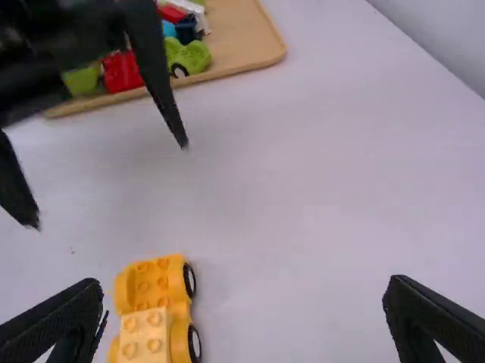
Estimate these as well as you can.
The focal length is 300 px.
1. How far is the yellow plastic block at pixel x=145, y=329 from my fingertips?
13.7 centimetres.
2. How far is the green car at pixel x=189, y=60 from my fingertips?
39.2 centimetres.
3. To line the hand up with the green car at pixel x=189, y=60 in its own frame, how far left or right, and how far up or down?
7.8 centimetres to the left, 4.9 centimetres up.
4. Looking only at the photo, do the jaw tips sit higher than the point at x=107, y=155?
No.
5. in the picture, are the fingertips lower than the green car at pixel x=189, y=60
Yes.
